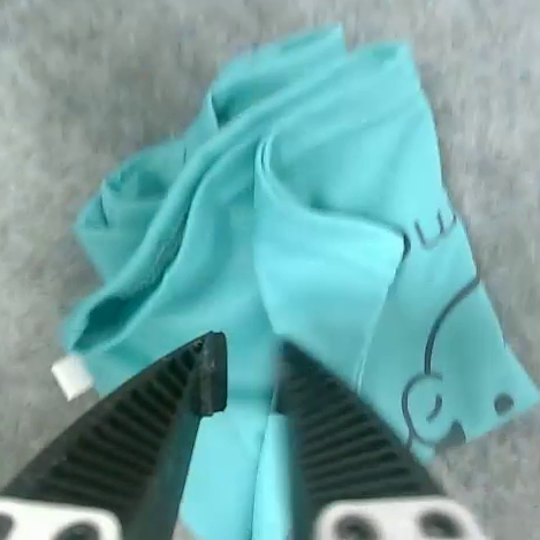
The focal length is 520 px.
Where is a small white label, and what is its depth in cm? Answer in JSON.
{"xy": [70, 375], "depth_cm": 22.1}
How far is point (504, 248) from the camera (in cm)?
22.7
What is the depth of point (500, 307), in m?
0.23
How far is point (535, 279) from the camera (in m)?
0.23
